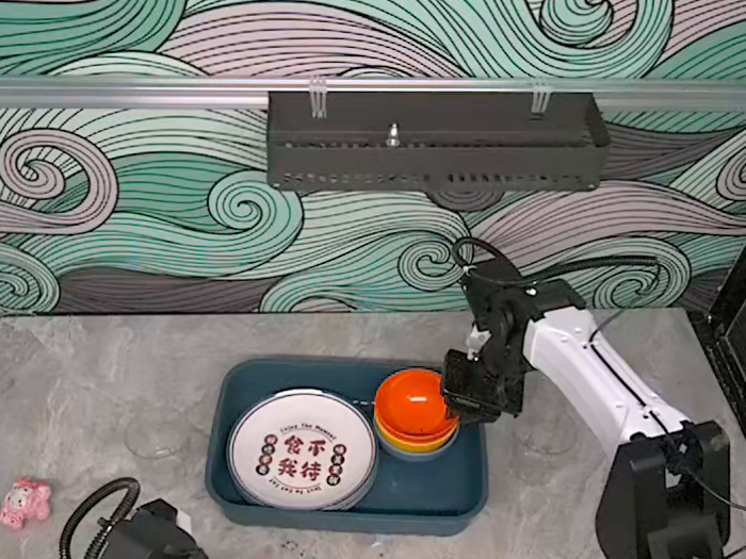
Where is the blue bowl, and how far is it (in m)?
(394, 451), 1.030 m
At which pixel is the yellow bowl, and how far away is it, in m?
(405, 449), 1.030 m
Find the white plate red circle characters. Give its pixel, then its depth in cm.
(306, 449), 104.4 cm
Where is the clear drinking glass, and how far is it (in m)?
(160, 441), 1.053 m
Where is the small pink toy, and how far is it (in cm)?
(28, 498), 98.5 cm
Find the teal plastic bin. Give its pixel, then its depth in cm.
(293, 441), 105.7 cm
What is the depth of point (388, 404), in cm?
103.6
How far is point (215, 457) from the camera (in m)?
1.007
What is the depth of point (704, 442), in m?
0.634
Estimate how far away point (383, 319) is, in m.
1.257
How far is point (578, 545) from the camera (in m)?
0.988
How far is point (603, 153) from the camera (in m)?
0.908
